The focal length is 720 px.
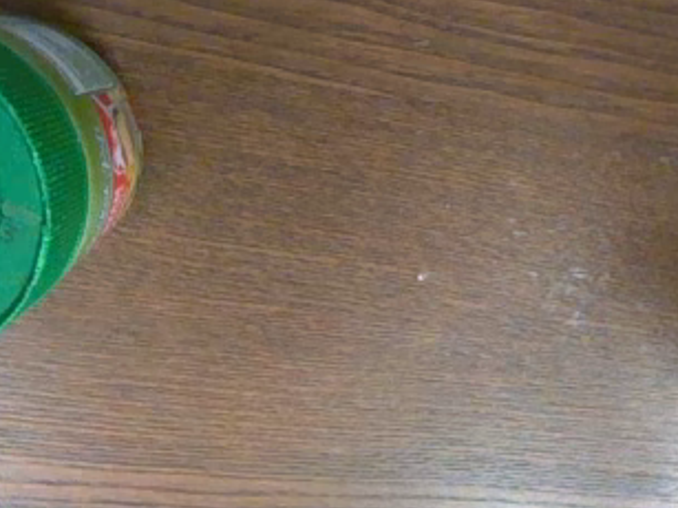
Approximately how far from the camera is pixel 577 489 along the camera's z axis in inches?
9.99

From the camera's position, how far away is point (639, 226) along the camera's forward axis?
0.228m

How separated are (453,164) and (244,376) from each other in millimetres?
96

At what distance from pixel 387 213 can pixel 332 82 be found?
43mm

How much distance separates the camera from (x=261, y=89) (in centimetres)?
21.2

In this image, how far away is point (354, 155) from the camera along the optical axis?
21.8 centimetres

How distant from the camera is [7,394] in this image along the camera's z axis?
0.236 metres

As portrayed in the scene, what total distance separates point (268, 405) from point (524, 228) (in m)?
0.102

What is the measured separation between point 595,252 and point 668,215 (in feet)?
0.085

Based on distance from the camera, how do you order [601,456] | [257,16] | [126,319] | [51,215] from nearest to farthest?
1. [51,215]
2. [257,16]
3. [126,319]
4. [601,456]

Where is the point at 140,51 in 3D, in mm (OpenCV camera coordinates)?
(-56, -57, 208)

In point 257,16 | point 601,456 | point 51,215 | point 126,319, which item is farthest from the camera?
point 601,456

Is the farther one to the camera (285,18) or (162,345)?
(162,345)

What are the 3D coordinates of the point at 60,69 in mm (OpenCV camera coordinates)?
(-60, -40, 158)

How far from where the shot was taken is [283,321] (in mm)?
232

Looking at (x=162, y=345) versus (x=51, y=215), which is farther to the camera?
(x=162, y=345)

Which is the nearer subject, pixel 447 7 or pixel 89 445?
pixel 447 7

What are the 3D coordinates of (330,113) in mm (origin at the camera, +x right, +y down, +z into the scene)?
(-2, -41, 215)

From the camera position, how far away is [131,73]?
8.26 inches

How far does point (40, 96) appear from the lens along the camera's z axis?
0.142m

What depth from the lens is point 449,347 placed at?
0.776ft

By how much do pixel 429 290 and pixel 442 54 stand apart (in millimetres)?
73

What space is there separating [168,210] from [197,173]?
0.048ft
